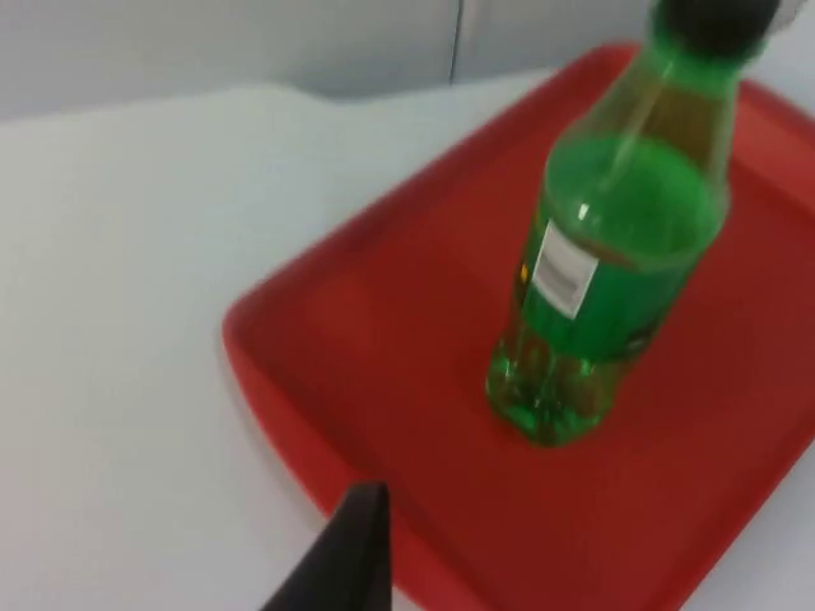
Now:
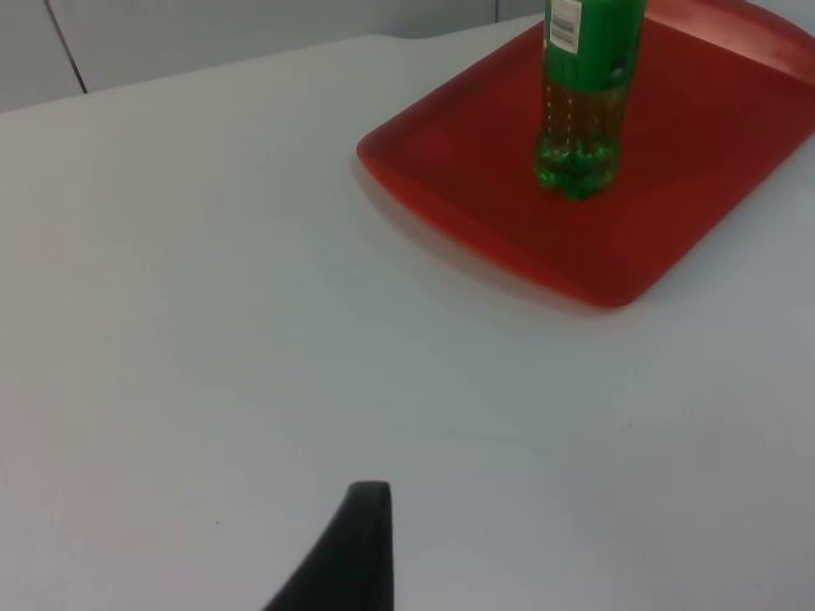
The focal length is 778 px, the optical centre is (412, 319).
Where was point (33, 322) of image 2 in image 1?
out of view
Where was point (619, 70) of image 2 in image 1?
[639, 341]
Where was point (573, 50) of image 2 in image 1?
[570, 312]
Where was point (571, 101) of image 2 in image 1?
[555, 356]
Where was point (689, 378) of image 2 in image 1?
out of view
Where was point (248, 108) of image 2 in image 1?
[77, 214]
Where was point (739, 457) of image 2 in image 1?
out of view
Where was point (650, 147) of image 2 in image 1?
[650, 352]
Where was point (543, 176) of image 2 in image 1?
[499, 405]
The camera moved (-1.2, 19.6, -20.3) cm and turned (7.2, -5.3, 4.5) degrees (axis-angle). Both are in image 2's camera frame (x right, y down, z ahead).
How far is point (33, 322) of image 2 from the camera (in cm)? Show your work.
In image 1: out of view, so can't triangulate
Estimated depth ≈ 53.1 cm
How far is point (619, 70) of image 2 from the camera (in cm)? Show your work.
In image 1: (639, 341)
Lens distortion: small
Corrected for the turn = (639, 341) rotated by (-7.2, 5.3, -4.5) degrees = (727, 420)
Parallax in y = 420 − 70 = 350 px
Pixels from centre = 420 − 319 = 101 px
Depth = (focal length × move down − pixels from centre × move ahead) / parallax = (778 × 19.6 − 101 × (-20.3)) / 350 = (15248.8 − (-2050.3)) / 350 = 17299.1 / 350 = 49.4 cm
